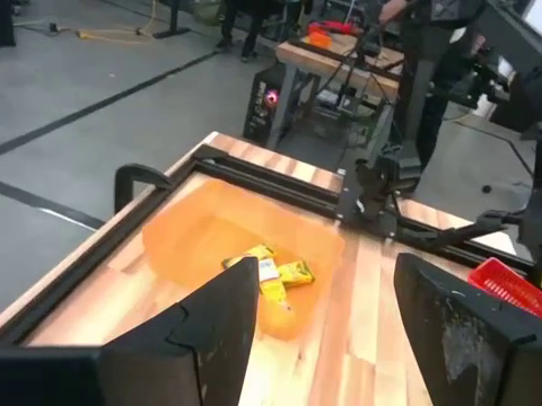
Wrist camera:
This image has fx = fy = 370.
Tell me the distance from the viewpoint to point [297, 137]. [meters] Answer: 2.630 m
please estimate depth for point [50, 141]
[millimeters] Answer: 2272 mm
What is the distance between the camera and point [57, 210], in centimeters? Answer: 182.3 cm
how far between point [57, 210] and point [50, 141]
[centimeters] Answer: 66.9 cm
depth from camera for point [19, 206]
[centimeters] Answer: 179.1 cm
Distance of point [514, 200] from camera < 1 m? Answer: No
